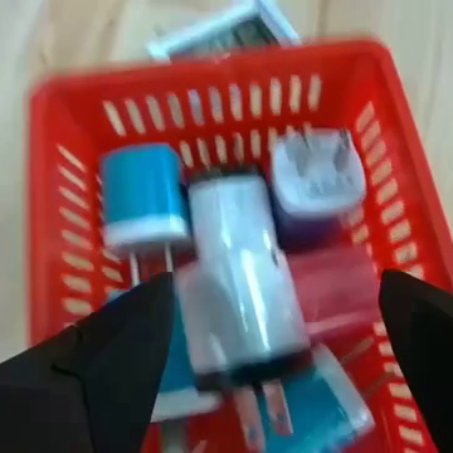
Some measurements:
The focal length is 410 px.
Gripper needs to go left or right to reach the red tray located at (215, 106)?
Left

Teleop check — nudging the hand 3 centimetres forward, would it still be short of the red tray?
Yes

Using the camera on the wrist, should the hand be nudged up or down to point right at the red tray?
Up

